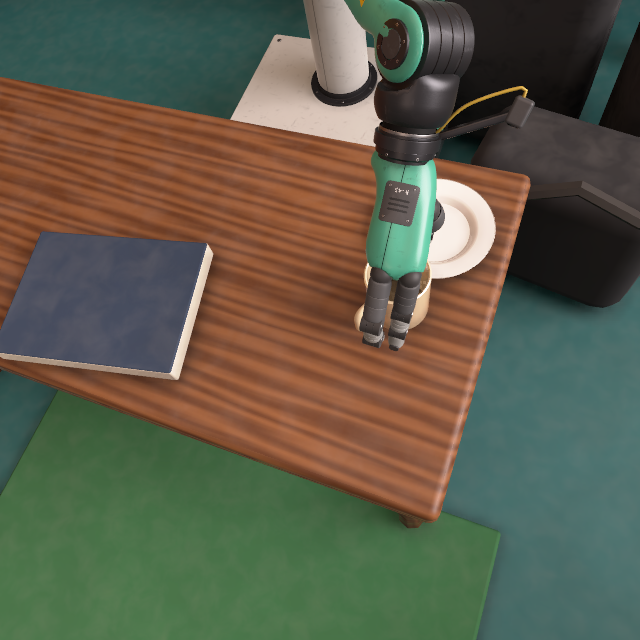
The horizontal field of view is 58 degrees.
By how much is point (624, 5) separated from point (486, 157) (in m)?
1.05

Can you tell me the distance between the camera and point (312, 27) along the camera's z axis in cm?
119.9

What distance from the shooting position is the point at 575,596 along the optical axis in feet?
3.70

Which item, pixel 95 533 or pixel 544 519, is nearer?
pixel 544 519

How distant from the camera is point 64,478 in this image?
1.36 meters

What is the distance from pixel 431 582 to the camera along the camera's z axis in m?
1.15

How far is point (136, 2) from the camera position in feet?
6.86

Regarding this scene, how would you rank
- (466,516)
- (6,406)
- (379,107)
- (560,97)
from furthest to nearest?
(6,406), (560,97), (466,516), (379,107)

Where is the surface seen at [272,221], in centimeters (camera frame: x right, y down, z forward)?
(-7.8, -16.2, 95.3)

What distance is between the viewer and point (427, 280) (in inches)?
31.21

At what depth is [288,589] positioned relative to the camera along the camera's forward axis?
1.19 m

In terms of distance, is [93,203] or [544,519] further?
[544,519]

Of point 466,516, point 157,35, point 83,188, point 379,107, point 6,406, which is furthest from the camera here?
point 157,35

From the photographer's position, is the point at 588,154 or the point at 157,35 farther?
the point at 157,35

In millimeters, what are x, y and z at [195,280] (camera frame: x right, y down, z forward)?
(-191, -60, 886)

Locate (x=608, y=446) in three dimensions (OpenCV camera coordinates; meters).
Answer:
(0.614, 0.269, 1.232)

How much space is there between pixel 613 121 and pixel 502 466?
803 millimetres

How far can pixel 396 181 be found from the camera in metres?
0.57

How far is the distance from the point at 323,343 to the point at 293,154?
361 millimetres

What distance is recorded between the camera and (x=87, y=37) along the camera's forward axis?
2049mm

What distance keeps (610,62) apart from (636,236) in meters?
0.88

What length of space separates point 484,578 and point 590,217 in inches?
28.63

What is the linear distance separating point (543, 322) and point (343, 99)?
0.70m
